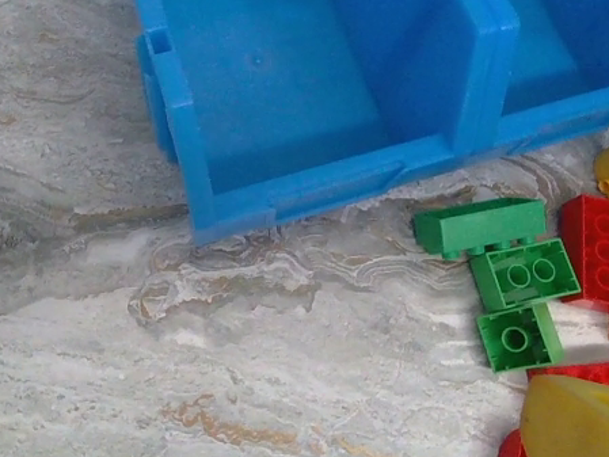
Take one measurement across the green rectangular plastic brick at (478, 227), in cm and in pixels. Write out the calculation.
Physical size: about 6.9 cm
Edges: (417, 240), (544, 215)
Size in pixels = sqrt((544 - 417)^2 + (240 - 215)^2) = 129 px
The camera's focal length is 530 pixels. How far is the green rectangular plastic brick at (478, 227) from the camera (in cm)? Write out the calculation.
Depth = focal length * physical size / size in pixels = 530 * 6.9 / 129 = 28.3 cm
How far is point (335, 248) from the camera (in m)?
0.314
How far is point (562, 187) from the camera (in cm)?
34.0
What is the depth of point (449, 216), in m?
0.293
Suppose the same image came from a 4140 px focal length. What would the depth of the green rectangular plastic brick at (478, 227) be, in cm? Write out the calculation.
Depth = focal length * physical size / size in pixels = 4140 * 6.9 / 129 = 221.4 cm
